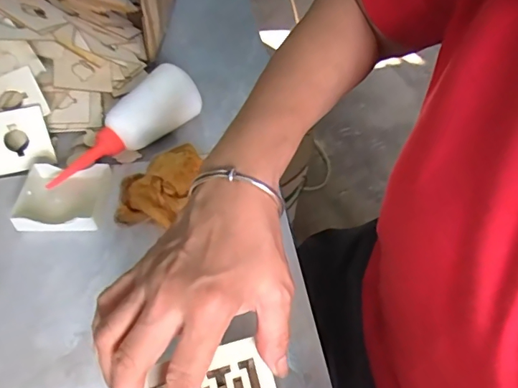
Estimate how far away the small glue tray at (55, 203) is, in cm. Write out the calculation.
Edges: (17, 196), (105, 196)
True size ~ 8.6 cm
Size in pixels = 105 - 17 = 88 px
Focal length ~ 460 px
Depth = focal length * true size / size in pixels = 460 * 8.6 / 88 = 45.0 cm
